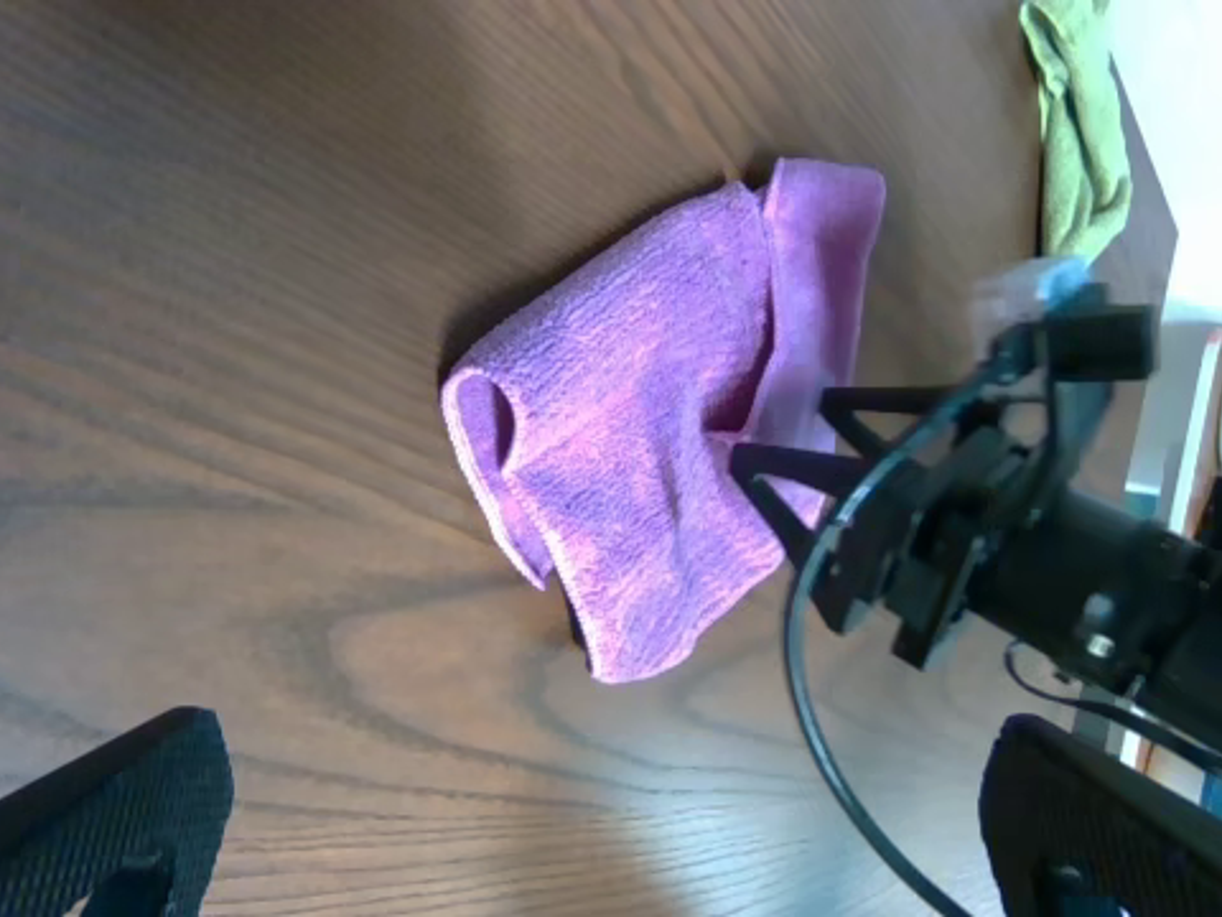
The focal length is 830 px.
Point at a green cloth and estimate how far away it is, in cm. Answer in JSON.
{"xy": [1075, 194], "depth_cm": 60.9}
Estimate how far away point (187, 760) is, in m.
0.09
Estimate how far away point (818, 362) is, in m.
0.41
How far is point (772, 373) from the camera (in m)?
0.38
